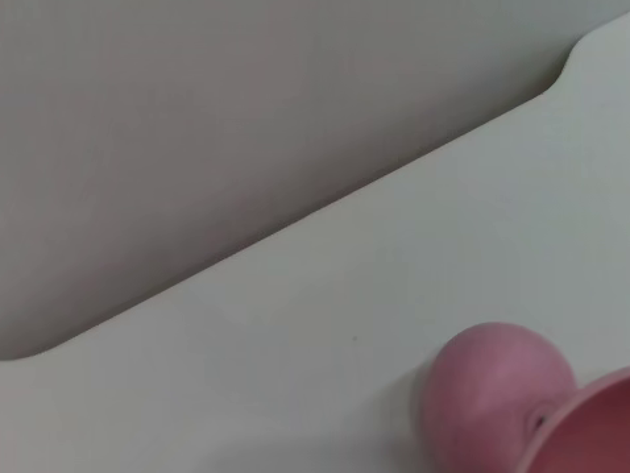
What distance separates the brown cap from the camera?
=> Brown cap not visible.
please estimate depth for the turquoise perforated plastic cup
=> Not in frame.
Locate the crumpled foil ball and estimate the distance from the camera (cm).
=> Crumpled foil ball not found.
What is the Euclidean distance between the spot at pixel (417, 75) and the spot at pixel (34, 113)?
=> 21.1 centimetres.
Less than 20 centimetres from the camera: is that where the spot at pixel (595, 194) is?
=> No.
